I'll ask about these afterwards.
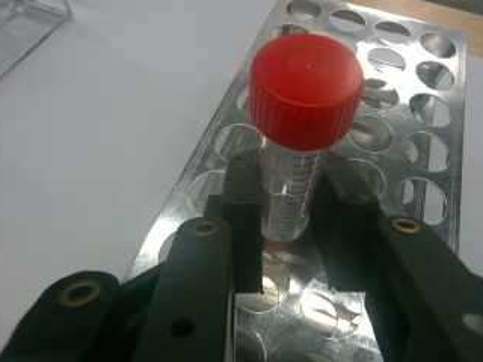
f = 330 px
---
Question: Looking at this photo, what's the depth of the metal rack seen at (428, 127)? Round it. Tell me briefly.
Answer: Roughly 0.13 meters from the viewpoint.

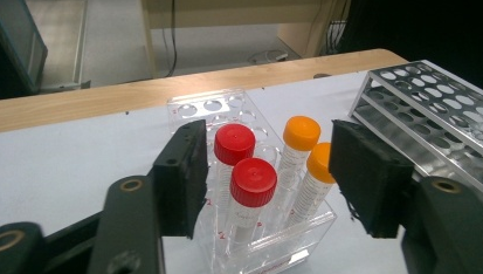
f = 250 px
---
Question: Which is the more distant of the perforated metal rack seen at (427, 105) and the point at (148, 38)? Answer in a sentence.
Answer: It's the point at (148, 38).

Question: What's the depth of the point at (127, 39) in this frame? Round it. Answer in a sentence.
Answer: It's 2.03 meters away.

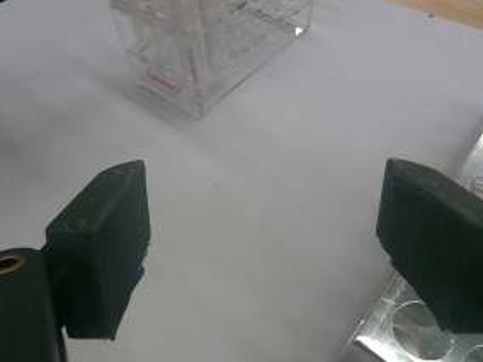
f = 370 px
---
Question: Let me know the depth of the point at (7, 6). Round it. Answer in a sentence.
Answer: It's roughly 0.42 meters from the lens.

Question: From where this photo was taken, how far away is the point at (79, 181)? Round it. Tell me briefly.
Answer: Estimated at 0.26 meters.

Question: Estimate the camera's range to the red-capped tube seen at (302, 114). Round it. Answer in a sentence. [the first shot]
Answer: I'd say 0.05 meters.

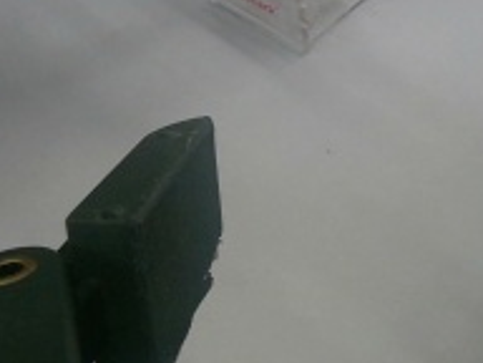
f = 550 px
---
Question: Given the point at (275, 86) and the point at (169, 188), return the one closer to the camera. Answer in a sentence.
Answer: It's the point at (169, 188).

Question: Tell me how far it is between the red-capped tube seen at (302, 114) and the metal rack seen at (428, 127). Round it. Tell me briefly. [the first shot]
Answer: 0.10 meters

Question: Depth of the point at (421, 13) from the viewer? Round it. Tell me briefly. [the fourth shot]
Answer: Roughly 0.29 meters.

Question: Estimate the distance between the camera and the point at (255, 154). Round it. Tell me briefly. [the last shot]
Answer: Looks like 0.26 meters.

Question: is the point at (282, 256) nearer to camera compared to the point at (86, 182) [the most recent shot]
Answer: Yes

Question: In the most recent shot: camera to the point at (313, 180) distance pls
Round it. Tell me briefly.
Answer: About 0.24 meters from the camera.

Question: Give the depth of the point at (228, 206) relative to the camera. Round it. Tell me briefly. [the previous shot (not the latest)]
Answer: Somewhere near 0.24 meters.

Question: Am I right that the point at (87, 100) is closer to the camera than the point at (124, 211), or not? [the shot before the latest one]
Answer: No

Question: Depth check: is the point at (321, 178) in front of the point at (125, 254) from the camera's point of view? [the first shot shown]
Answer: Yes

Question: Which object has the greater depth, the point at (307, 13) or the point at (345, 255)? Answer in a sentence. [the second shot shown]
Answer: The point at (307, 13) is deeper.

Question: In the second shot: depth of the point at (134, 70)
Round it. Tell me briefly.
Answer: Roughly 1.70 meters.

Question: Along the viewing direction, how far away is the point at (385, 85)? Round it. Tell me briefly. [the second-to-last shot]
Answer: About 0.31 meters from the camera.

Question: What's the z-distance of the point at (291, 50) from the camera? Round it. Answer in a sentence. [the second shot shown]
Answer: I'd say 2.06 meters.

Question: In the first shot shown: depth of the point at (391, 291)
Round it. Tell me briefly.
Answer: Roughly 0.06 meters.

